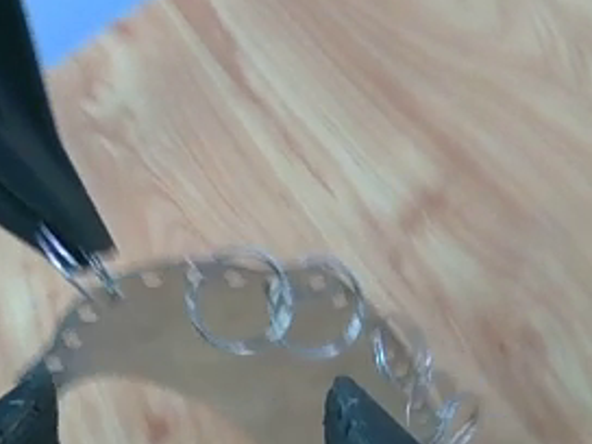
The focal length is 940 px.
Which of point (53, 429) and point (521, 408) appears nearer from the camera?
point (53, 429)

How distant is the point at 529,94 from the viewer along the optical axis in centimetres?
48.3

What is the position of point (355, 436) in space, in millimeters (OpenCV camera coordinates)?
(7, 27, 116)

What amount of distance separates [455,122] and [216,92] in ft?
0.55

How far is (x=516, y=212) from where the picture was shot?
44.2 centimetres

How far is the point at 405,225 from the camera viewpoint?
18.24 inches

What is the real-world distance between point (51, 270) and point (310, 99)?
18.4 cm

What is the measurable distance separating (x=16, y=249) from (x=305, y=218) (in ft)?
0.66

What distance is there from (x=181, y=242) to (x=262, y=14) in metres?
0.18

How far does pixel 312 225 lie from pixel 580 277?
0.14m

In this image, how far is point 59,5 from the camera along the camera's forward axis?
729 millimetres

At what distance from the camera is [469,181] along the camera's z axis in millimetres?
464

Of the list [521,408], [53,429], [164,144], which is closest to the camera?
[53,429]

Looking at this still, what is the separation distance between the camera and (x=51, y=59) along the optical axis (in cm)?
74.6

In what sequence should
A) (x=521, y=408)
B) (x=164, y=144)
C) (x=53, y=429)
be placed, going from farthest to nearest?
(x=164, y=144) → (x=521, y=408) → (x=53, y=429)

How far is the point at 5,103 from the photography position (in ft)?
0.65

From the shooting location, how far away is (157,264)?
20.31 inches

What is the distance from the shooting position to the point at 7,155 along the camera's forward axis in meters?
0.18

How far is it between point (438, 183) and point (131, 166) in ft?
0.67

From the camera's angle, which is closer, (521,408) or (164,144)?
(521,408)

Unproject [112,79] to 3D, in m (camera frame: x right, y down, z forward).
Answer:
(-0.129, -0.098, 0.648)

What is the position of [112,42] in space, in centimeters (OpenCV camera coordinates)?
(-13.4, -12.9, 67.7)
